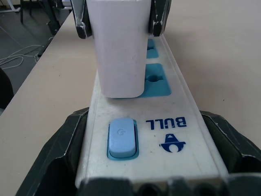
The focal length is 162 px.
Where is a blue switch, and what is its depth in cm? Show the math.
Position in the image: (121, 138)
Edge pixels: (109, 137), (135, 137)
Span in the image = 135 - 109 = 26 px
True span ≈ 1.1 cm
Distance = focal length * true span / span in the image = 162 * 1.1 / 26 = 6.9 cm
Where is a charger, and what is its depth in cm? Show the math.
Position in the image: (118, 48)
Edge pixels: (95, 48), (147, 48)
Span in the image = 147 - 95 = 52 px
True span ≈ 2.3 cm
Distance = focal length * true span / span in the image = 162 * 2.3 / 52 = 7.2 cm
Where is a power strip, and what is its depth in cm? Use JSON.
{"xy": [179, 134], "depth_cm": 6.9}
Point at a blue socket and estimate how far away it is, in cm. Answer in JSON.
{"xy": [157, 83], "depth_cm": 9.4}
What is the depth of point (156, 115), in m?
0.08
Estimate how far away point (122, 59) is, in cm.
7.2
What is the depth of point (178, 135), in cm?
6.9
